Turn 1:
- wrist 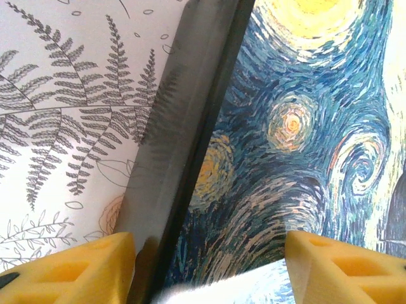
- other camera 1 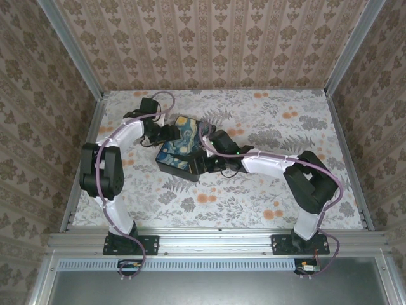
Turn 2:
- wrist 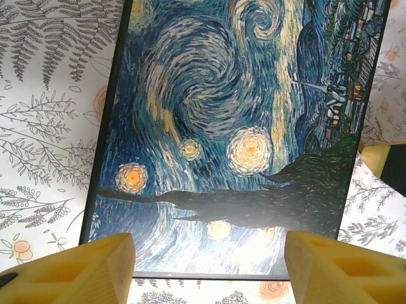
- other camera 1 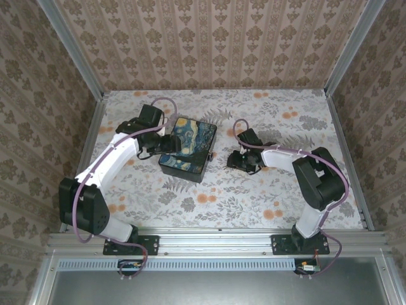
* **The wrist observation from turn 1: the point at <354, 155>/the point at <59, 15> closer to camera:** The point at <354, 155>
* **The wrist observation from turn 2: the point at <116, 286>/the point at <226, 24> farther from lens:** The point at <226, 24>
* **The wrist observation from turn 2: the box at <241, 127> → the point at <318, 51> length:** 7.6 centimeters
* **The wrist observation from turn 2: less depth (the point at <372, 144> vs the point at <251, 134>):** The point at <251, 134>
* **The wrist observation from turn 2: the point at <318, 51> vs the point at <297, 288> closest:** The point at <297, 288>
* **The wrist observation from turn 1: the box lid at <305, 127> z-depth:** 8.8 centimeters
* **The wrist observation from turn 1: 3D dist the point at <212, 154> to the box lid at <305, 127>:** 3.6 centimeters
